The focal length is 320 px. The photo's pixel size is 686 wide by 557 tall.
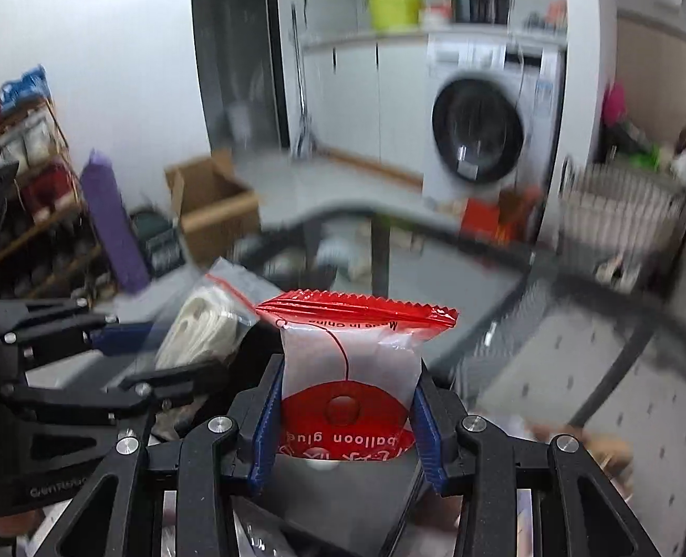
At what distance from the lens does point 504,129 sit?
3.248 feet

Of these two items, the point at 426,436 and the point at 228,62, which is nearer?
the point at 426,436

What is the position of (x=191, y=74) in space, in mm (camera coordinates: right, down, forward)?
(-650, -881, 1072)

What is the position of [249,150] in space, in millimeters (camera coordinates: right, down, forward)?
(-721, -987, 2275)

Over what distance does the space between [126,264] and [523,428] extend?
4.183 feet

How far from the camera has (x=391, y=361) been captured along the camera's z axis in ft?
0.309

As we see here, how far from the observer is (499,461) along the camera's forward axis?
62mm

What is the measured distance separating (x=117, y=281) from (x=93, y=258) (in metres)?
0.141

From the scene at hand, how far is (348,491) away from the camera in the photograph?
18.8 cm

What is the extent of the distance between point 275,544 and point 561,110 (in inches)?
51.36

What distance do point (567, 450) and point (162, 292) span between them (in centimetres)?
126.5

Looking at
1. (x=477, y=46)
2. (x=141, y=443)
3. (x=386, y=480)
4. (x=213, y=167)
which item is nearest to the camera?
(x=141, y=443)

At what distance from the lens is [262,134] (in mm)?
2191

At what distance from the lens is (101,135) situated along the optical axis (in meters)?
0.955

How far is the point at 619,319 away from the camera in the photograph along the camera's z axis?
31.1 centimetres

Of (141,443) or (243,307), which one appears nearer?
(141,443)

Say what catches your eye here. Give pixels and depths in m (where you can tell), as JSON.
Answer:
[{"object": "black box", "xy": [345, 503], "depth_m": 0.181}, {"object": "rope bag", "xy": [205, 323]}, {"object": "shoe rack", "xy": [27, 173]}]

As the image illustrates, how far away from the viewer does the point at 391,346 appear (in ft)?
0.307
